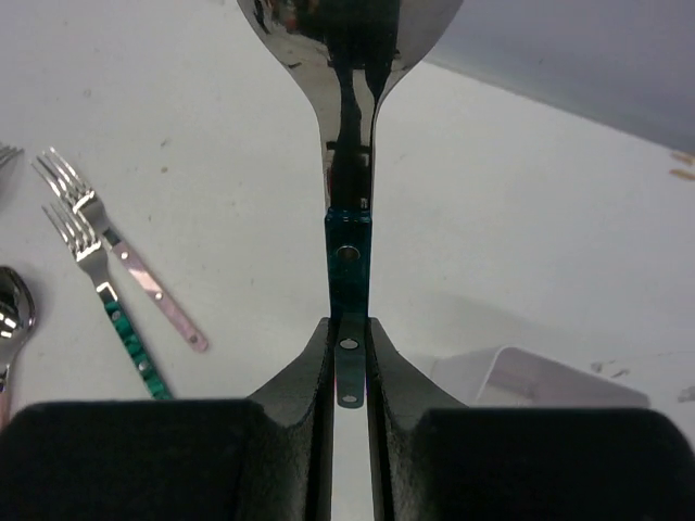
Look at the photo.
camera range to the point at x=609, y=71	43.3 cm.
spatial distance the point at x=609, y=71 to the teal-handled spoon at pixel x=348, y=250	46.1 cm.
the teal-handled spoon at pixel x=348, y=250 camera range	10.8 cm.
